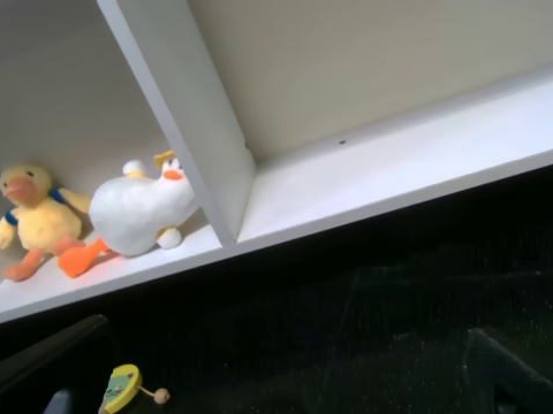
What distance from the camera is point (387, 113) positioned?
462 millimetres

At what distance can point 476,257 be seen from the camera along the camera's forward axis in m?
0.323

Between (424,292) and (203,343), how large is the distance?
0.694 ft

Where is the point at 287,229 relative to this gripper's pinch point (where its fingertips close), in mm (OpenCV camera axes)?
(4, -13, 212)

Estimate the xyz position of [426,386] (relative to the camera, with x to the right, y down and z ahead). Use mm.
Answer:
(101, 121, 245)

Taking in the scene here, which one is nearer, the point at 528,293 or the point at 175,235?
the point at 528,293

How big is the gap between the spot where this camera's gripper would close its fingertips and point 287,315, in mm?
264

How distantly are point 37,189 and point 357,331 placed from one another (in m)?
0.382

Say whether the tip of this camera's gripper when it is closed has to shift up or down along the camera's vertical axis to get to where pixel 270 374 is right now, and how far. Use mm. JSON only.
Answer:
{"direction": "down", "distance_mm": 105}

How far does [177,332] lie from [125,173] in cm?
17.2

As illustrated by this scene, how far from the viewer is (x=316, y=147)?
462 millimetres

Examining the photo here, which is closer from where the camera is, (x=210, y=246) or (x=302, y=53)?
(x=210, y=246)

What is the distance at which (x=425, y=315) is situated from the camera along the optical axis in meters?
0.293

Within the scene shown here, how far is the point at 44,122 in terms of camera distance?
0.442 meters

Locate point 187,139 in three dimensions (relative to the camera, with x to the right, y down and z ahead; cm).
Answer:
(-6.8, -5.1, 29.1)

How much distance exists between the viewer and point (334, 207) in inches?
12.27

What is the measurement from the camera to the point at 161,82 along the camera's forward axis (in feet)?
0.907

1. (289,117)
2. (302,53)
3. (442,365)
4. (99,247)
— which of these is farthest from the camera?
(289,117)

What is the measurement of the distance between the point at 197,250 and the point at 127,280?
0.073 meters

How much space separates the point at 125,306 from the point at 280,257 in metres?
0.210

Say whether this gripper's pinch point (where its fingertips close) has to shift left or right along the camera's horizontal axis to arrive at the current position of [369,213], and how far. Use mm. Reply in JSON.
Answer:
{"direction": "right", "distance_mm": 69}

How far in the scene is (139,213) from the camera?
1.129ft

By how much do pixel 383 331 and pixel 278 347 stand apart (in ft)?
0.299

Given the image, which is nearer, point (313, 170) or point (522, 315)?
point (522, 315)

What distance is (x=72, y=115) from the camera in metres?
0.437

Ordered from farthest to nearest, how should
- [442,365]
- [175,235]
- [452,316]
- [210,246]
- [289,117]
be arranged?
[289,117], [175,235], [210,246], [452,316], [442,365]

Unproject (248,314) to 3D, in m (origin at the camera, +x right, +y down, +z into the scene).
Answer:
(-0.028, 0.107, 0.376)
